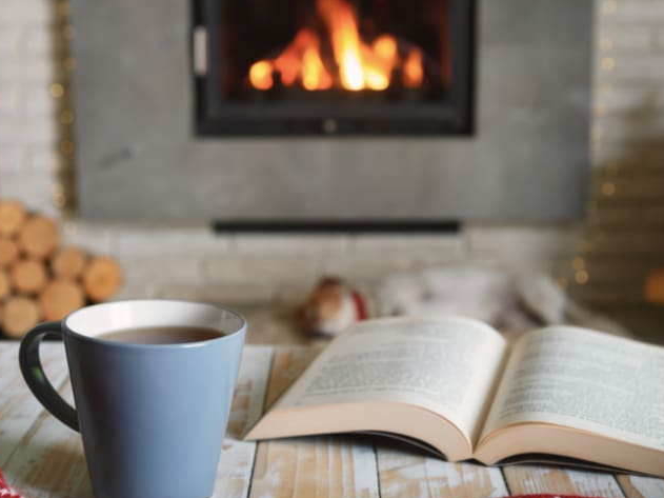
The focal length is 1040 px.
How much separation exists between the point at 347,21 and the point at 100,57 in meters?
0.60

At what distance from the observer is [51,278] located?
236 centimetres

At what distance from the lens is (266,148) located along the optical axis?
252 centimetres

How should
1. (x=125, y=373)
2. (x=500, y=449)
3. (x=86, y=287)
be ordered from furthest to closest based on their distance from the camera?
(x=86, y=287)
(x=500, y=449)
(x=125, y=373)

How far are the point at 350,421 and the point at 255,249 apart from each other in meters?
1.94

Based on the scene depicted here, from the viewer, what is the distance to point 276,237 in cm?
263

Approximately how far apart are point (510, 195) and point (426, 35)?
17.3 inches

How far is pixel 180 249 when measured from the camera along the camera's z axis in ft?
8.74

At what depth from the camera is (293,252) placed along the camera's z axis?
2.64m

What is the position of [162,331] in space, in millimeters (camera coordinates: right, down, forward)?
(-109, 53, 667)

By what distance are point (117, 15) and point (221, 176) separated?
455mm

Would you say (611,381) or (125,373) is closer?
(125,373)

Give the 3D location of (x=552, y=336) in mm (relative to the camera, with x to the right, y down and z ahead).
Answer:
(185, 73, 872)

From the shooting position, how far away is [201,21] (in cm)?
247

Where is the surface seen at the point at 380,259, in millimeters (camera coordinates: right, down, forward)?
(123, 27, 2647)

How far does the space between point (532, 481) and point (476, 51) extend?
1.91 meters

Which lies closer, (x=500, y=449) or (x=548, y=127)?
(x=500, y=449)

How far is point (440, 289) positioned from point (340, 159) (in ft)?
1.39

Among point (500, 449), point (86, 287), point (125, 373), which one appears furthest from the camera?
point (86, 287)

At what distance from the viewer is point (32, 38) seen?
8.38 ft

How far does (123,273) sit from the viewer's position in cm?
253

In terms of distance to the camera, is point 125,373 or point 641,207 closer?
point 125,373

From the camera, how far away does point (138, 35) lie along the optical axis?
2.48m
